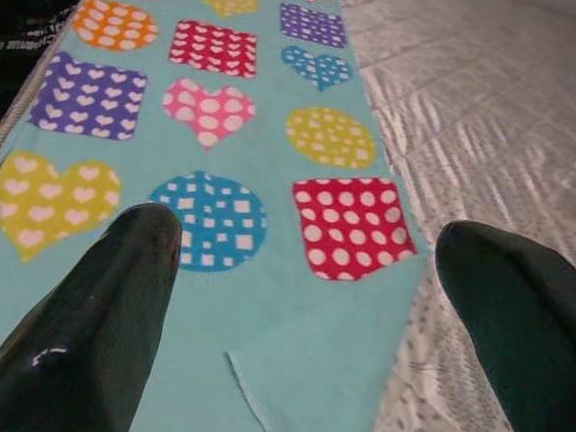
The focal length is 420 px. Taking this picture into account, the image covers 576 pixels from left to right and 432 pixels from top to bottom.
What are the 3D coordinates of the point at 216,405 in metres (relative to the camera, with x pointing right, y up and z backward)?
(-0.054, -0.143, -0.318)

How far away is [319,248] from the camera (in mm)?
447

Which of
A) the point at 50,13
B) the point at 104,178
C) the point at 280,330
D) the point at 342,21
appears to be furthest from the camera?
the point at 50,13

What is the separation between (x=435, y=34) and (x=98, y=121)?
2.630 ft

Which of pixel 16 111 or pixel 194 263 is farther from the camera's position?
pixel 16 111

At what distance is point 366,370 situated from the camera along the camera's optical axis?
0.366 meters

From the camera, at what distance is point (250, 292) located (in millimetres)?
389

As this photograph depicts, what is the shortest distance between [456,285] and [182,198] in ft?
1.250

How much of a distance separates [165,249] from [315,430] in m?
0.278

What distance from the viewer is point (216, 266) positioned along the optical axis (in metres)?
0.399

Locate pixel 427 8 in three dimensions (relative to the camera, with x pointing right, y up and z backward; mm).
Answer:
(361, 536, -1053)

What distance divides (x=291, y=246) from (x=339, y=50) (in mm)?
483

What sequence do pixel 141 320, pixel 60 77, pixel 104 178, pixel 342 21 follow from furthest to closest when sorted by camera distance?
pixel 342 21 → pixel 60 77 → pixel 104 178 → pixel 141 320

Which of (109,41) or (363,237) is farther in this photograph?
(109,41)

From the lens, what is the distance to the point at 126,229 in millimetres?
83

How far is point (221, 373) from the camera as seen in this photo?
33.4 centimetres

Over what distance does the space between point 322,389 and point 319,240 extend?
160mm

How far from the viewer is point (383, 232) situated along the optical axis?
1.600ft

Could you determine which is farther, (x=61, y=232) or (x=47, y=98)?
(x=47, y=98)

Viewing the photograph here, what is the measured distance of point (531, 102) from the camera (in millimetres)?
850

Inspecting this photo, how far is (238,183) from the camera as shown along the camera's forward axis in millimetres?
478

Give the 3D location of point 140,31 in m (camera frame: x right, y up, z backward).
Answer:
(-0.227, 0.284, -0.624)

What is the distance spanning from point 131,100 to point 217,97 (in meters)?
0.115
